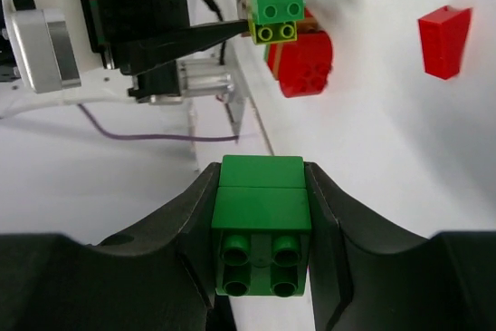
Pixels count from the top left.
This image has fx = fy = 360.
Quick one: in the image, is the green lego located at (x=261, y=218) down or up from the red lego located at (x=444, y=27)? Answer: down
If the green lego located at (x=261, y=218) stays put, does the red lego located at (x=444, y=27) need a nudge closer to the camera or farther from the camera to meet it? Answer: closer
For a robot that picked up the red lego located at (x=444, y=27), which way would it carry it to reach the green brick located at (x=241, y=171), left or right in the frame? Answer: left
relative to the green lego located at (x=261, y=218), is the red lego located at (x=444, y=27) left or right in the picture? Answer: right
Looking at the frame, which way is the red lego located at (x=444, y=27) from the green brick located at (x=241, y=171), up or down? Answer: up
